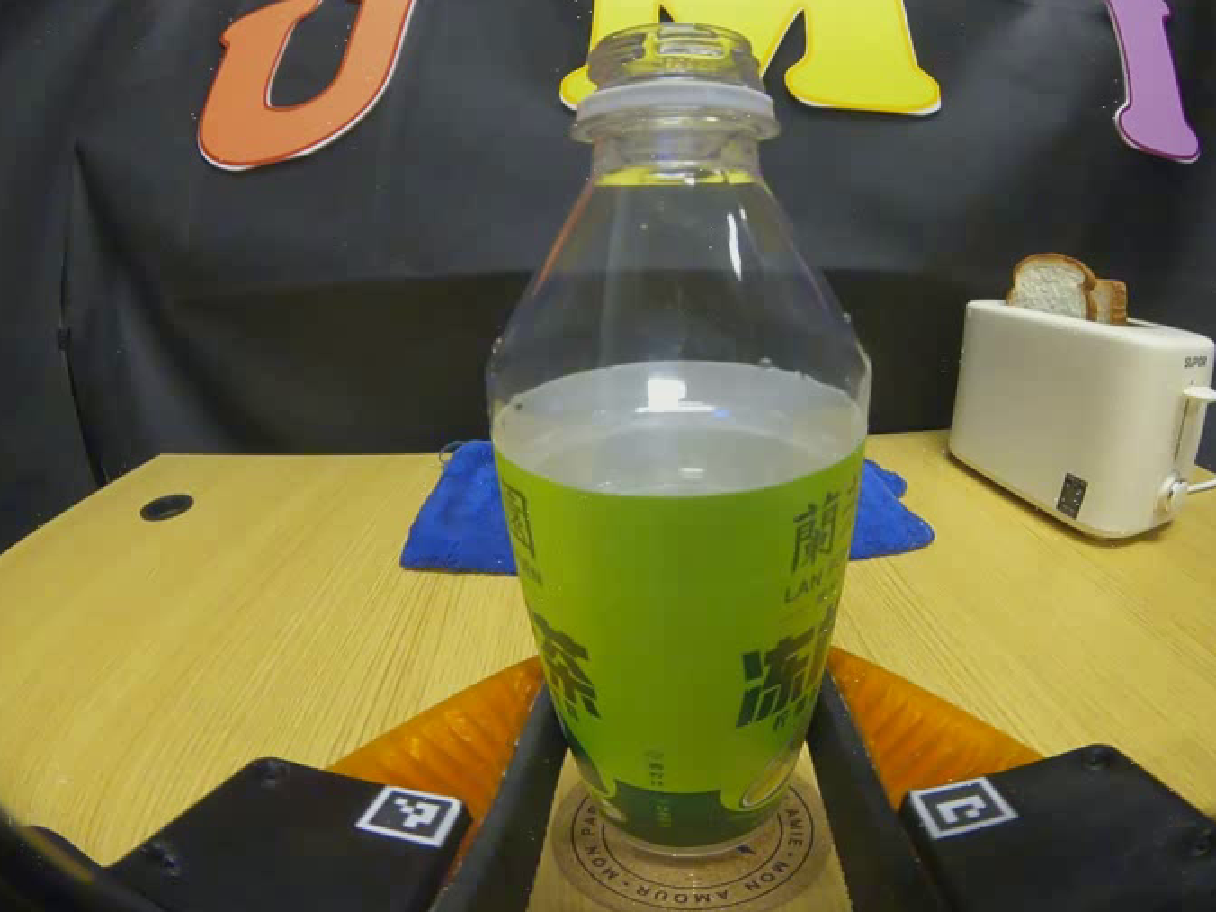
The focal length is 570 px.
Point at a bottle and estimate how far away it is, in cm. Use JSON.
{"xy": [682, 367], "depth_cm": 7.0}
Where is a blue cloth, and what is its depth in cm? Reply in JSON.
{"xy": [457, 538], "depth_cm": 31.9}
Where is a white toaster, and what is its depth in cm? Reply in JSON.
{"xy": [1089, 394], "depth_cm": 29.0}
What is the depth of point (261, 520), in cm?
32.3
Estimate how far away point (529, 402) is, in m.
0.074
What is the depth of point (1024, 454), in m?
0.354
